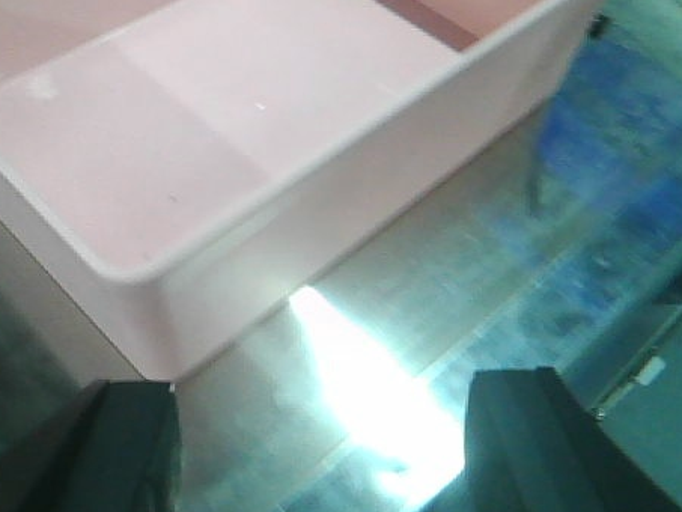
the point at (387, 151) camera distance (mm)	308
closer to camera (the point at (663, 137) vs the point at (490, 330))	point at (490, 330)
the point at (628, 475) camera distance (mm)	85
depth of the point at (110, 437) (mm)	95
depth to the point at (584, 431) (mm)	94
